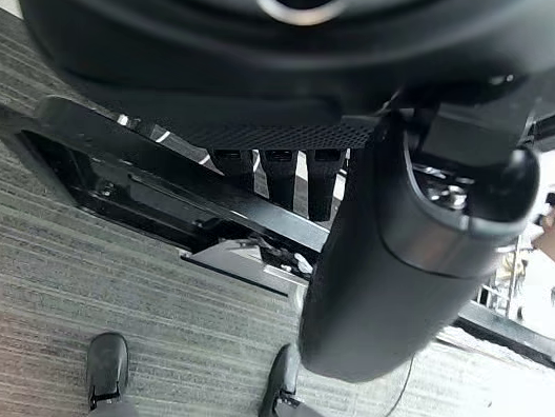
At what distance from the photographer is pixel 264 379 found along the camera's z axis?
30.44 inches

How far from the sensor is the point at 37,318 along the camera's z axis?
0.615 m

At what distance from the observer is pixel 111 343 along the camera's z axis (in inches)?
25.06

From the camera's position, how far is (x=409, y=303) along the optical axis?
0.209 ft

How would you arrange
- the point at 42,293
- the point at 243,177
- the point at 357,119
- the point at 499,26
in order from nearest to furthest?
the point at 499,26, the point at 357,119, the point at 243,177, the point at 42,293

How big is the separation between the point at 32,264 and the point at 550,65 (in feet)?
2.498

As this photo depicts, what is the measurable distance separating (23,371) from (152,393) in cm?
22.9

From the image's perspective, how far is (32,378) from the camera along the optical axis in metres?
0.606

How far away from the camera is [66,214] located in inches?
25.39

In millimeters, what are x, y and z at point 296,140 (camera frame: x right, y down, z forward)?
(6, -19, 92)

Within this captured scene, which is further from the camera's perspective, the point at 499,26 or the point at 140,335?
the point at 140,335

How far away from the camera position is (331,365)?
0.097m

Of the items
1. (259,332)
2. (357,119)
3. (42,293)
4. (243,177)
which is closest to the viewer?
(357,119)

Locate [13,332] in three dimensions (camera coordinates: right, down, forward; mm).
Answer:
(-467, 220, 601)

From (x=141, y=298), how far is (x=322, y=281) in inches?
27.14

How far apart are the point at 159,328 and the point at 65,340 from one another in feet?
0.525

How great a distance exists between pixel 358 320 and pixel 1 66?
2.637 feet

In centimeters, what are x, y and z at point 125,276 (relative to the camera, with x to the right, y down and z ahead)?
(-30.6, 13.9, 67.4)

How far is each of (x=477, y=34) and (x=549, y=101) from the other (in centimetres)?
2.1

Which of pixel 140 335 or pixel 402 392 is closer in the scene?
pixel 140 335

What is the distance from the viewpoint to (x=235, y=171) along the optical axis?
0.459 ft

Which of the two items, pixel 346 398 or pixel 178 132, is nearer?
pixel 178 132

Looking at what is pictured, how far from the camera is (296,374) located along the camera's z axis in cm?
80.5
